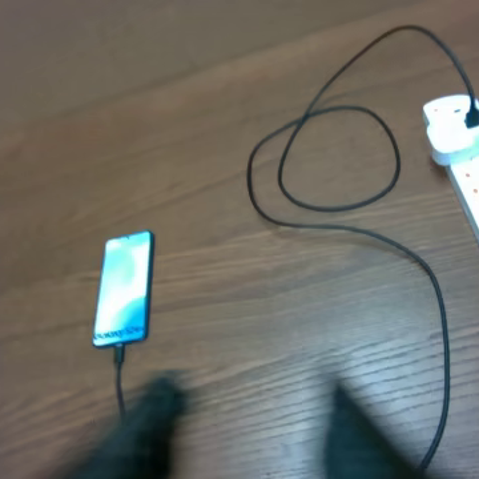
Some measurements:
Q1. Depth reading at the phone in cm?
A1. The phone appears at a camera distance of 54.7cm.

Q2. Longest side of the phone — how long in cm?
A2. The estimated length of the phone is 15.5cm.

